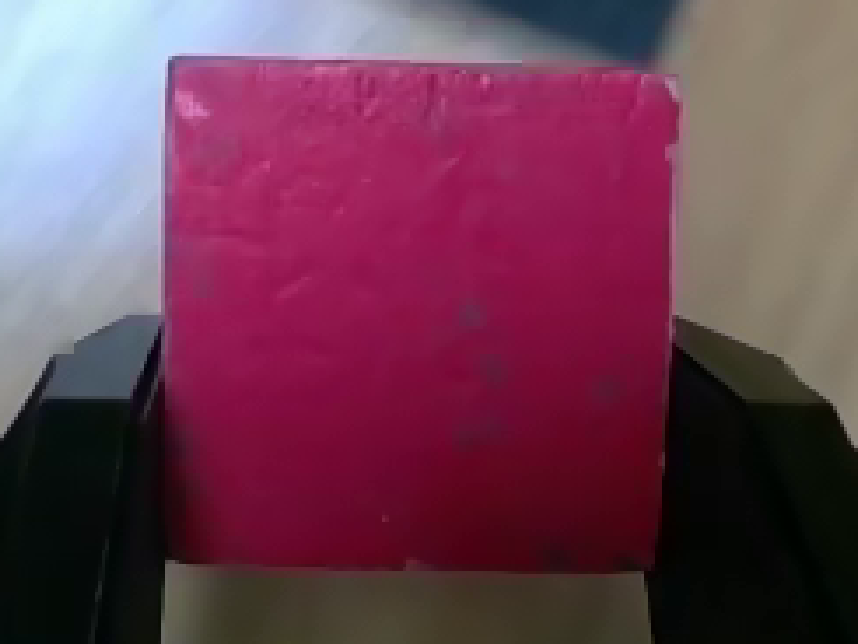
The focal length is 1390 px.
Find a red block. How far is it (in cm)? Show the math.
Location: (418, 253)
Edge pixels: (166, 309), (670, 325)
Apparent span = √((670 − 166)² + (325 − 309)²) = 504 px
Actual span ≈ 4.0 cm
Depth = focal length × actual span ÷ apparent span = 1390 × 4.0 ÷ 504 = 11.0 cm
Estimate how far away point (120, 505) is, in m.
0.094
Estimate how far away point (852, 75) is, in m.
0.153
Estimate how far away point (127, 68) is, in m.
0.154
